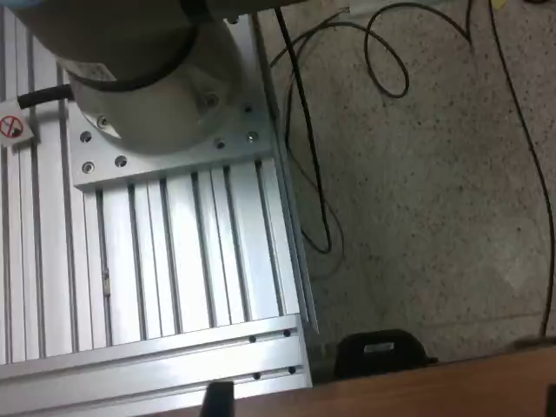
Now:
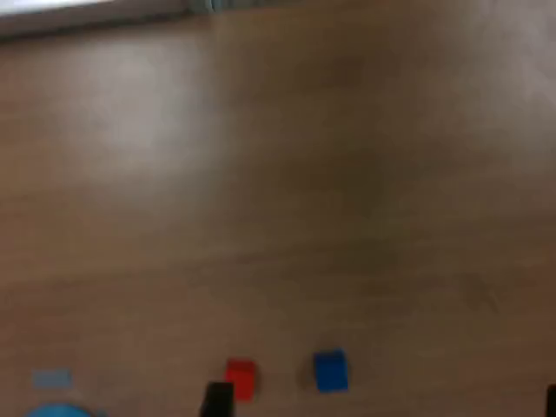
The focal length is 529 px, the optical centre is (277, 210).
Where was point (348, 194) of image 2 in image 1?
out of view
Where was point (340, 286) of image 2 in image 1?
out of view
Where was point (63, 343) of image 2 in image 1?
out of view
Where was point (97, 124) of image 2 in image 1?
out of view
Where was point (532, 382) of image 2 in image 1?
out of view
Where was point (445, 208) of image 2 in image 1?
out of view
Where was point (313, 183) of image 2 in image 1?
out of view
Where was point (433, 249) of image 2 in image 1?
out of view
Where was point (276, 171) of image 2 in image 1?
out of view
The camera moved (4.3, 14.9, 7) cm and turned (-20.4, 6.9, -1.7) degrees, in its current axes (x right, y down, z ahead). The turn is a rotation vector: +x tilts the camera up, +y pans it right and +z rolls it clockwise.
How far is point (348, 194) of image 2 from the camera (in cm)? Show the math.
Same point in image 1: out of view, so can't triangulate
Depth by eye ~ 46.0 cm
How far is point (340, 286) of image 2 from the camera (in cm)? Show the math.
Same point in image 1: out of view, so can't triangulate
Depth by eye ~ 46.6 cm
